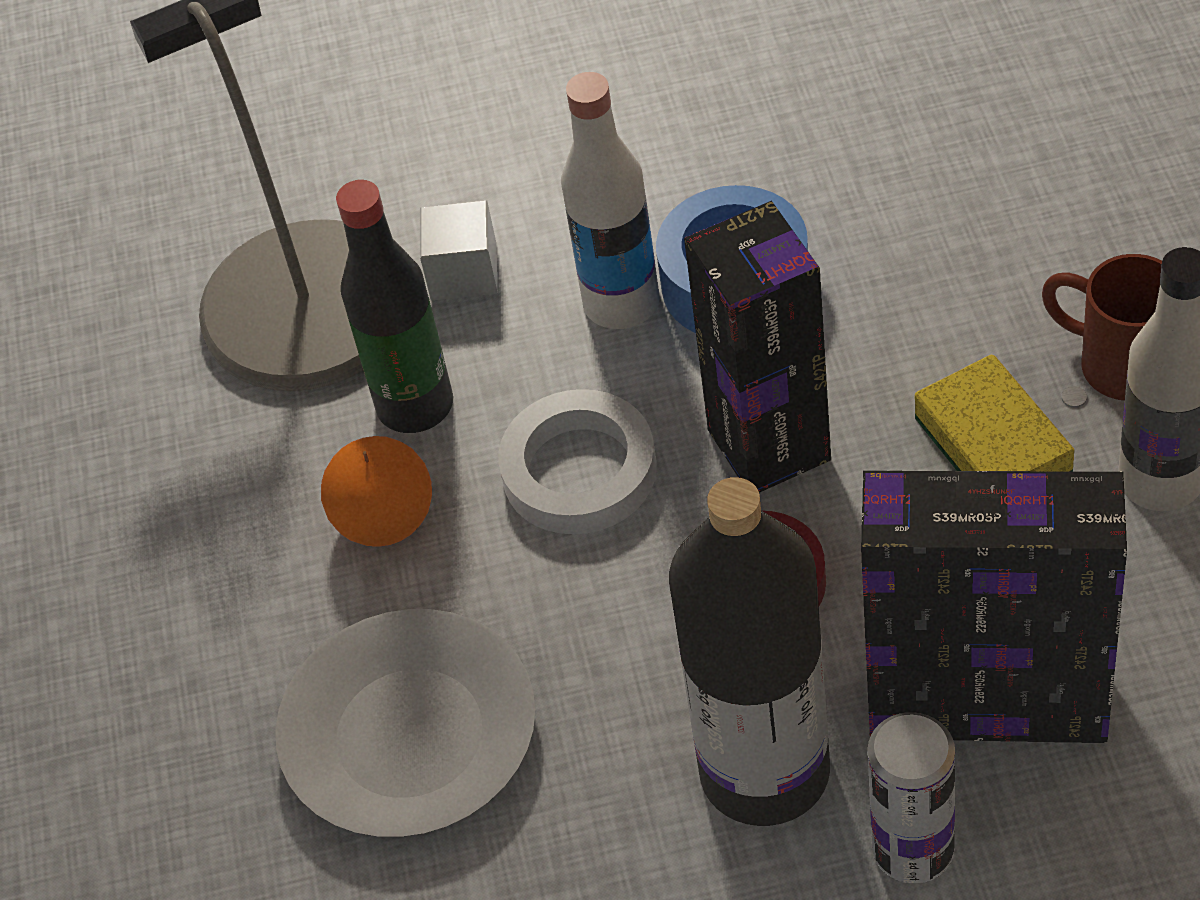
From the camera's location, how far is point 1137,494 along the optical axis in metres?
1.77

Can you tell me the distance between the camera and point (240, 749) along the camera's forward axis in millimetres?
1738

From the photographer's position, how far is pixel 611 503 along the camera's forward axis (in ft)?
5.90

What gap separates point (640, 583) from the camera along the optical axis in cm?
178.4

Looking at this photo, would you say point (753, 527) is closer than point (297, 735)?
Yes

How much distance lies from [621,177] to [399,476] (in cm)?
26.8

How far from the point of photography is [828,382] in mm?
1873

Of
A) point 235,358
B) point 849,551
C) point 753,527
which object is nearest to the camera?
point 753,527

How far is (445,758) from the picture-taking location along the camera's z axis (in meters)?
1.71

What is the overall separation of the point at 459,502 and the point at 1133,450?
1.592ft

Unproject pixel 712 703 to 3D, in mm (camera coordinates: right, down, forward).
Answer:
(69, 156, 1548)

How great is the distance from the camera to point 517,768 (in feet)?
5.51

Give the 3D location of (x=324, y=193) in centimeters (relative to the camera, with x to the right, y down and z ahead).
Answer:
(-22.4, -20.9, 204.5)

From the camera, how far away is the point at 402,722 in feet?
5.68

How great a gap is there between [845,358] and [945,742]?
0.43m

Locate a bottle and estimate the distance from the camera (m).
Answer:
[1165,393], 1.667 m

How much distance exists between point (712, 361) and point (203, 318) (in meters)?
0.44

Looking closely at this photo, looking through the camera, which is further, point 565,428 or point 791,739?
point 565,428
